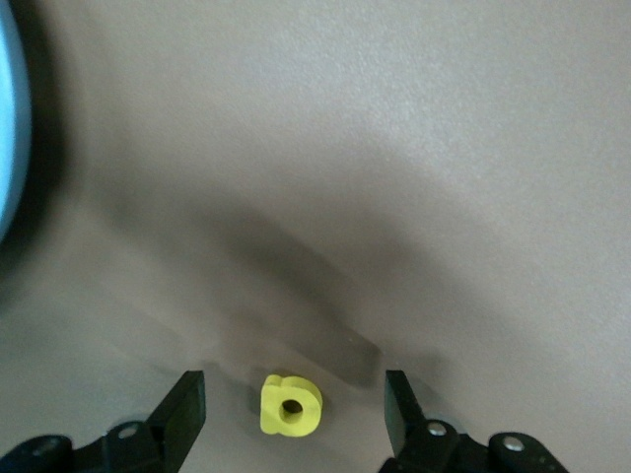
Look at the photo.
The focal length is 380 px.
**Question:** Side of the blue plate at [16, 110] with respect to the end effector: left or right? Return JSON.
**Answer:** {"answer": "left"}

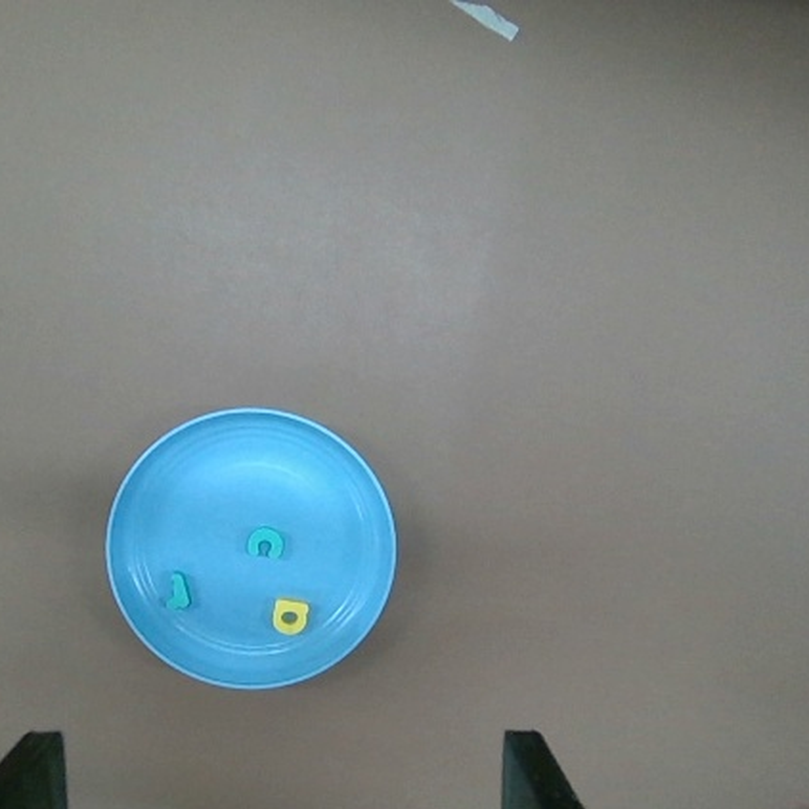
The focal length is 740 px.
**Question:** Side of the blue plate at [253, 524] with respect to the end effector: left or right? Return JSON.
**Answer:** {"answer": "left"}

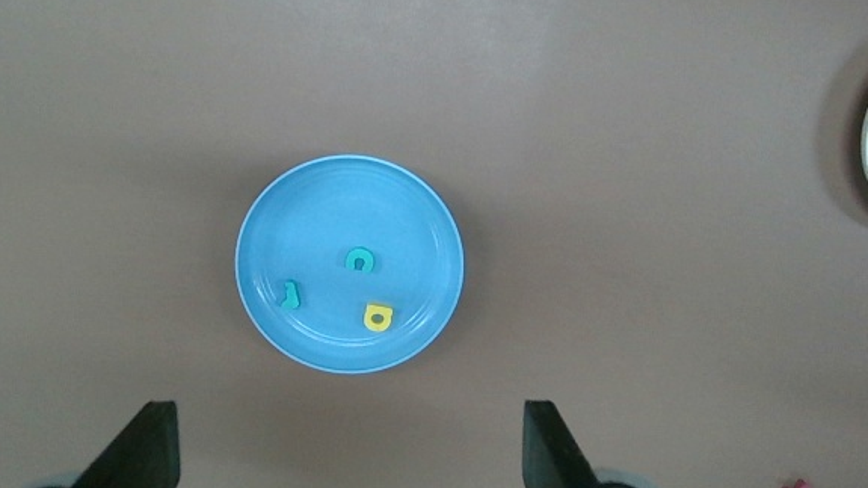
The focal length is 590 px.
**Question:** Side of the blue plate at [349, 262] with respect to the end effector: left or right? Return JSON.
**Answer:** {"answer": "left"}

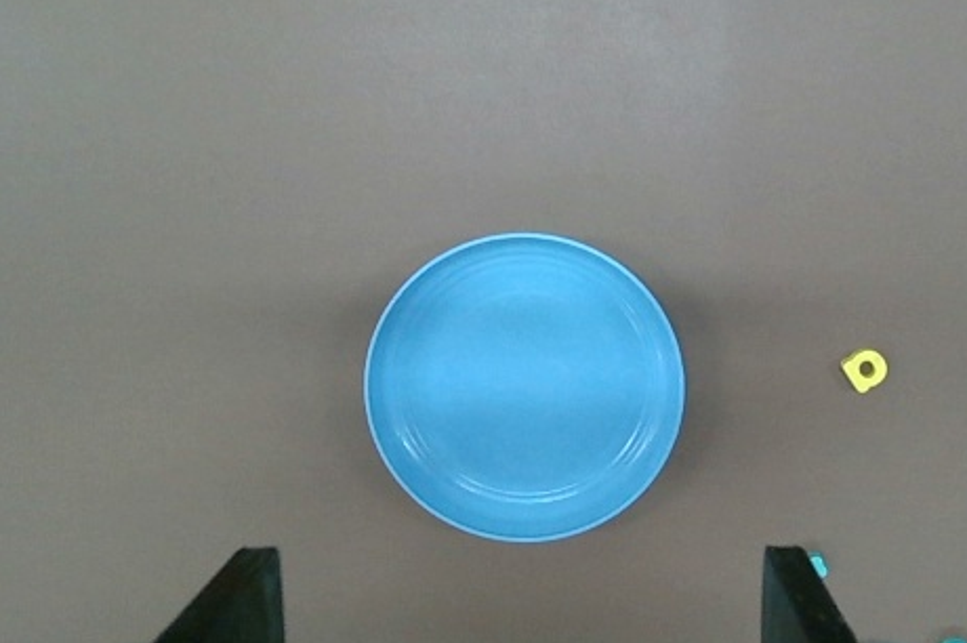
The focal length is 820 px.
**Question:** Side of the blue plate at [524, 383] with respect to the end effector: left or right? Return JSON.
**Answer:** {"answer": "left"}

